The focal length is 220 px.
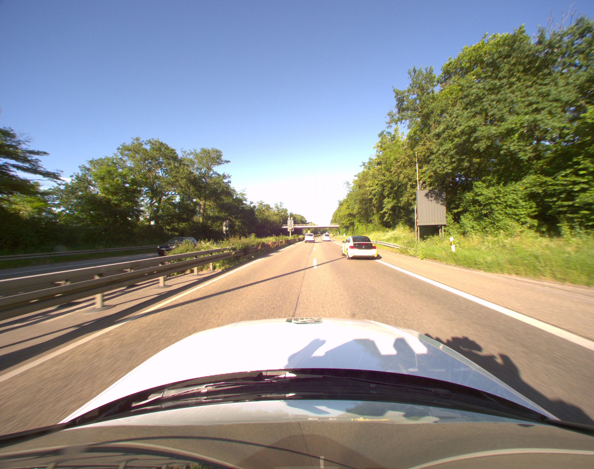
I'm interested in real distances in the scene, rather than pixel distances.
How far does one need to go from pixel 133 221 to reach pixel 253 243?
19.3m

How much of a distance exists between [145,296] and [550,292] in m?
10.4

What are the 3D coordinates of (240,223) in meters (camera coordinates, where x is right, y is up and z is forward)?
(-17.34, 2.67, 63.97)

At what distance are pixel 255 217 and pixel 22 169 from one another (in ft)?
161

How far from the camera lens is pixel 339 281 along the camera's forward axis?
728 centimetres

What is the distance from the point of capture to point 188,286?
6622 mm

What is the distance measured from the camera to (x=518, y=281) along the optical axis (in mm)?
7120

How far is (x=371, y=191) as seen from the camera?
1214 inches

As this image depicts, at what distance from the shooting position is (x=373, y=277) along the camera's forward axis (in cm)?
790

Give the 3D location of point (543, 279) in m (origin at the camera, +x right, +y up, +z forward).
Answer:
(7.60, -1.43, 6.98)

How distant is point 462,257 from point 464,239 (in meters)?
5.48

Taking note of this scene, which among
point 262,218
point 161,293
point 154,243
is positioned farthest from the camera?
point 262,218

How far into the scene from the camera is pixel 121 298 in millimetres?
5854

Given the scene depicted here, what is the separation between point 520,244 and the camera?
31.6 ft

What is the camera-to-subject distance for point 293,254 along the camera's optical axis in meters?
16.8

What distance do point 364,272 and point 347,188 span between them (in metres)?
60.3

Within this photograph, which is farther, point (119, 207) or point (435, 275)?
point (119, 207)

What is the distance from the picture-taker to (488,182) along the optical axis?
14512 mm

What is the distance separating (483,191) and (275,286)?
14.3m

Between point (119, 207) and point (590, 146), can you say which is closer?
point (590, 146)

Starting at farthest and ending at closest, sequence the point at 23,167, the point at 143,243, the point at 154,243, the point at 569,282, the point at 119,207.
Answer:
the point at 154,243, the point at 143,243, the point at 119,207, the point at 23,167, the point at 569,282

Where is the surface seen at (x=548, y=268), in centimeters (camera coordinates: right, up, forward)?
(780, -110, 701)

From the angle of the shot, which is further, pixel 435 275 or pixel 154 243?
pixel 154 243
